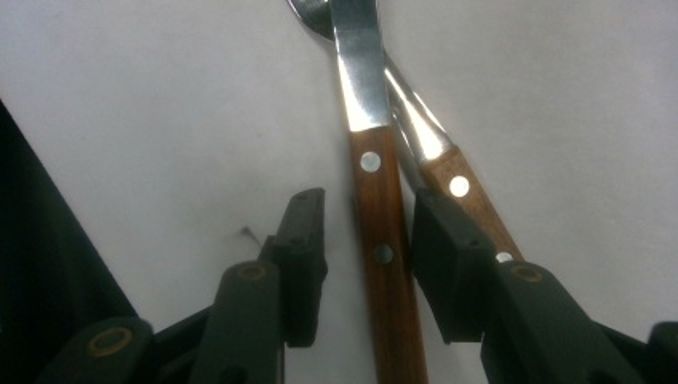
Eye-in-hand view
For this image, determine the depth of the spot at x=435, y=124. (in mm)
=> around 111 millimeters
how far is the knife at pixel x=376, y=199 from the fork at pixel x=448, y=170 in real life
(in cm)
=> around 2.3 centimeters
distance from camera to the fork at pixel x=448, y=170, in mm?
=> around 103 millimeters
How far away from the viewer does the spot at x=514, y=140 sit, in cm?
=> around 11.7 centimeters
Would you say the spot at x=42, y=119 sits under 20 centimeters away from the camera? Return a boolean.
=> true
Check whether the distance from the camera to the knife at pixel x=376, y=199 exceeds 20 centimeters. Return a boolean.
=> false
